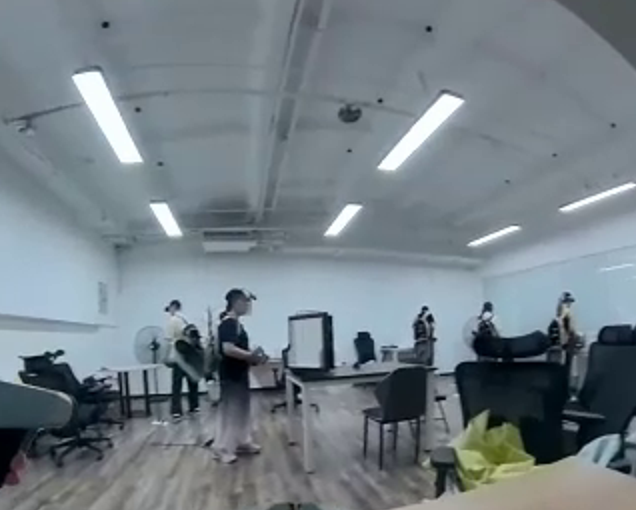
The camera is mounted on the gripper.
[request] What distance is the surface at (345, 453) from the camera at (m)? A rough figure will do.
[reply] approx. 2.23 m
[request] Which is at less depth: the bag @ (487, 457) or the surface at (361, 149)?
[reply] the bag @ (487, 457)
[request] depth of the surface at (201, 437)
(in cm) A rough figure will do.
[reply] approx. 263 cm
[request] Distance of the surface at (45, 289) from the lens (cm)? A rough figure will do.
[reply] approx. 286 cm
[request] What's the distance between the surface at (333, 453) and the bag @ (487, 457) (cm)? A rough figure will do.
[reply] approx. 168 cm
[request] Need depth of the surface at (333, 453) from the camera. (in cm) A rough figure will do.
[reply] approx. 223 cm
